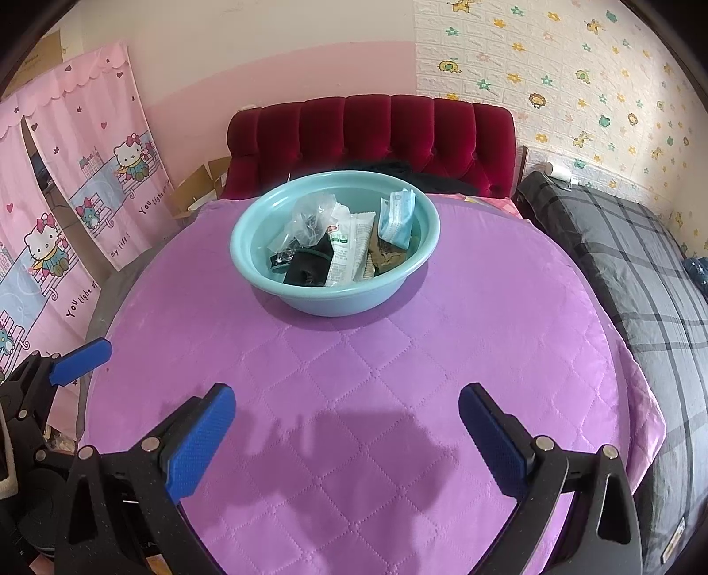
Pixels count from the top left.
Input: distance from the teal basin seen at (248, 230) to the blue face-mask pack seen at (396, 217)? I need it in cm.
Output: 20.3
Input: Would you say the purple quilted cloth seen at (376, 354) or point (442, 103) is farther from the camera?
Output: point (442, 103)
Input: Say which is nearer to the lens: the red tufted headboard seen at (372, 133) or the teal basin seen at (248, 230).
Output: teal basin
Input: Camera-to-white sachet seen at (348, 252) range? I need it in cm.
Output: 34.7
